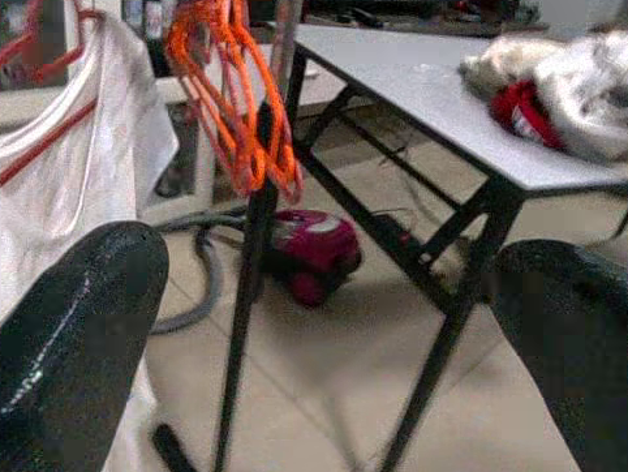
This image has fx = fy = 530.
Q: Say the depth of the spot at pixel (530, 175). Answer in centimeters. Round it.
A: 59 centimeters.
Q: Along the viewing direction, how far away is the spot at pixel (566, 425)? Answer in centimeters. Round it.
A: 9 centimeters.
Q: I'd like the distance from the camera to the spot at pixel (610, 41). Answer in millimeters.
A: Looks like 671 millimeters.
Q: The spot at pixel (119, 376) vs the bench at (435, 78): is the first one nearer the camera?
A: Yep
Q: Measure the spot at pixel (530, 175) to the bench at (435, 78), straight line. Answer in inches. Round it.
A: My estimate is 12 inches.
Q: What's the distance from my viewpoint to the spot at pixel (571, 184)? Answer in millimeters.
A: 590 millimeters or so.
